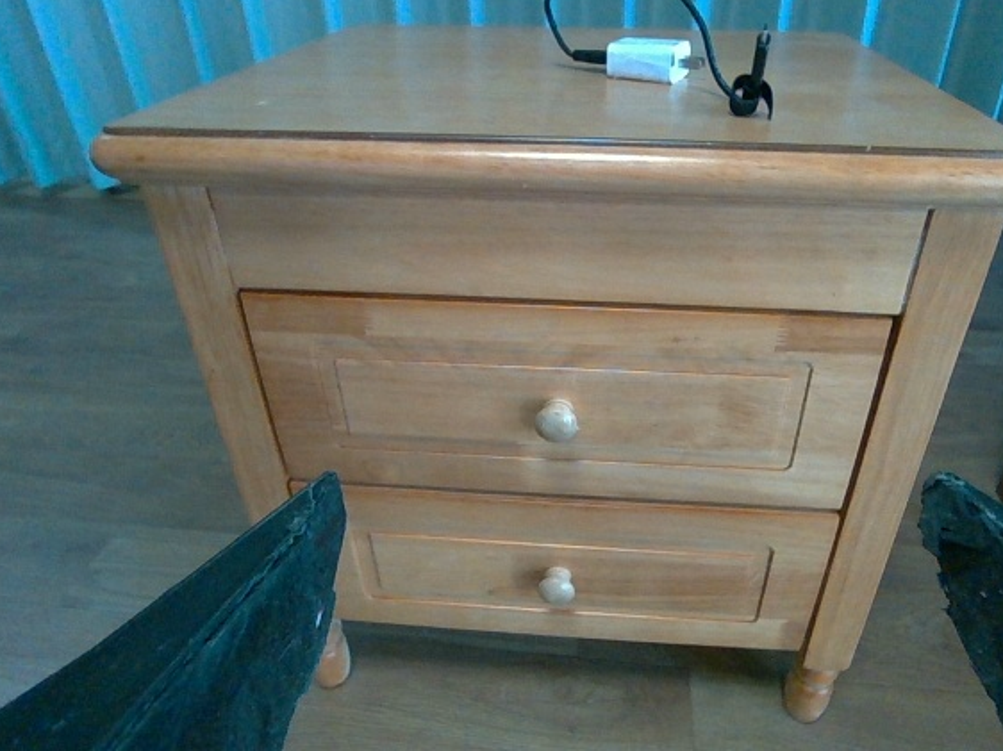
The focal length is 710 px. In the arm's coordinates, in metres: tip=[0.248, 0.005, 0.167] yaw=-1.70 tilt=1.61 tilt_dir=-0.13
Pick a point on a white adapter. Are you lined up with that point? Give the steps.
White adapter: at (648, 61)
Where the gripper would land if lowered vertically: below the picture
Gap right in the picture ~ 0.042 m
Gap up in the picture ~ 0.403 m
Picture right, in the arm's axes = (cos(yaw), sin(yaw)) = (cos(-1.70), sin(-1.70)) = (-0.129, -0.992)
Picture up, in the arm's axes = (-sin(yaw), cos(yaw)) = (0.992, -0.129)
Move = gap right * picture right + gap up * picture up = 0.042 * (-0.129, -0.992) + 0.403 * (0.992, -0.129) = (0.394, -0.094) m
Goal = tip + move = (0.248, 0.005) + (0.394, -0.094) = (0.642, -0.089) m
Length of the move = sqrt(0.394**2 + (-0.094)**2) = 0.405 m
Lined up (within 0.02 m)? 0.405 >= 0.02, so no
